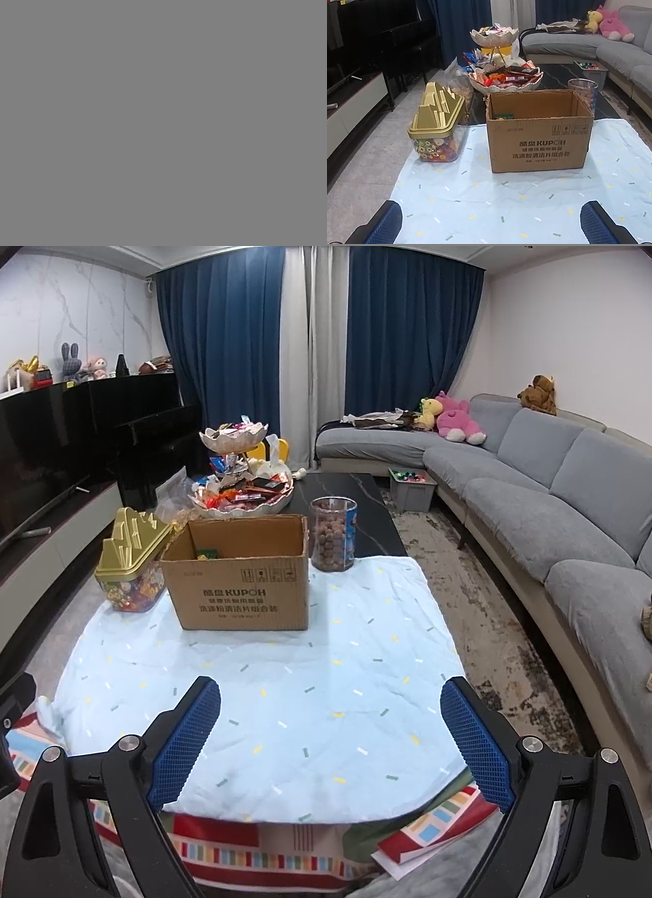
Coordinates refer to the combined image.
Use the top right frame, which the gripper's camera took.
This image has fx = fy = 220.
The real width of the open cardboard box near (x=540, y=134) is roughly 0.230 metres.
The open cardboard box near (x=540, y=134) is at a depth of 0.456 metres.
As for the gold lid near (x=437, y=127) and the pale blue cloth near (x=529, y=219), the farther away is the gold lid.
